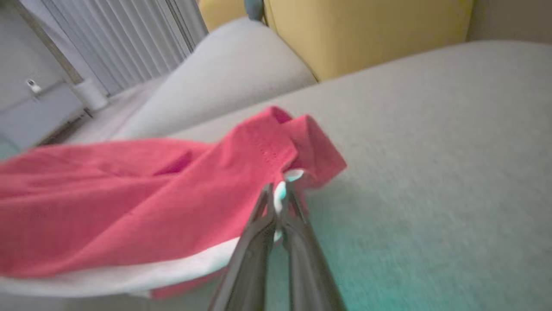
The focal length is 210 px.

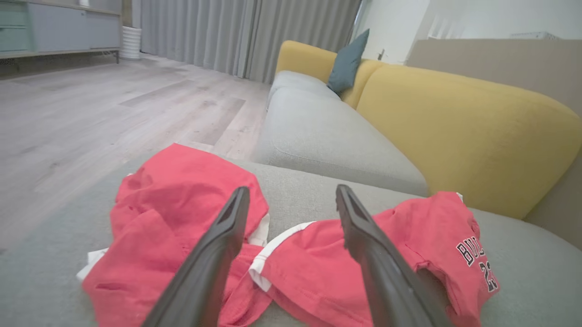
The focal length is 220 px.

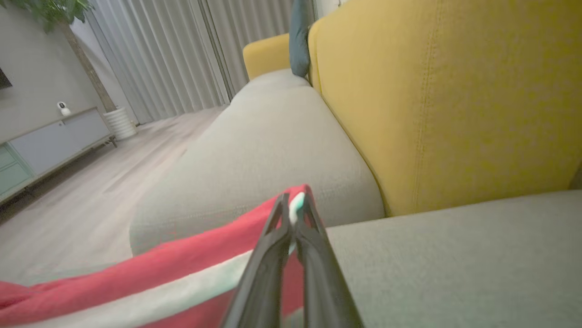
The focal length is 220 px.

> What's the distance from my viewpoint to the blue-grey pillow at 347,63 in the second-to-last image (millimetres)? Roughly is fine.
1765 mm.
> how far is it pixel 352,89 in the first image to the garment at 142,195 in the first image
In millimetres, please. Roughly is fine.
264 mm.
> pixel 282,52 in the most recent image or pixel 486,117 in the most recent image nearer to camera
Pixel 486,117 in the most recent image.
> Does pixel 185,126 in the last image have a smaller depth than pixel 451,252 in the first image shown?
No.
